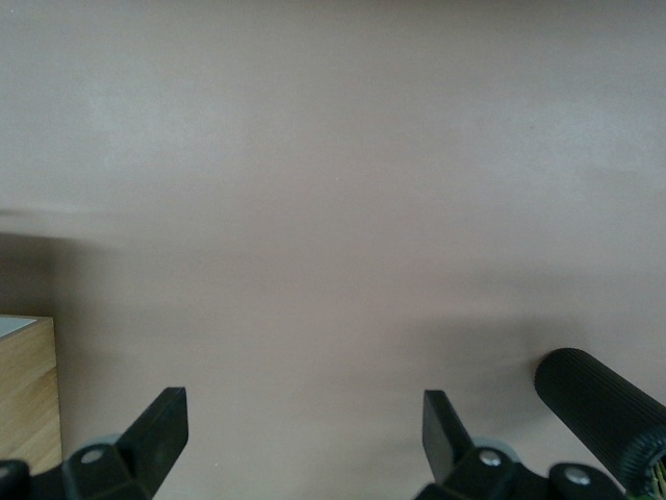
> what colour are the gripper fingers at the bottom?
The gripper fingers are black.
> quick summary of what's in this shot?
A mostly empty pale surface, with black gripper fingers at the bottom edge, part of a wooden block or box at the left, and a dark ribbed cylinder at the lower right.
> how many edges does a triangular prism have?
A triangular prism has nine edges.
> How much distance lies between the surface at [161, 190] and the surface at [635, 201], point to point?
64.2 cm
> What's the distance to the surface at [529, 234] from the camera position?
55.2 cm
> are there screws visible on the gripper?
Yes, a few are visible.
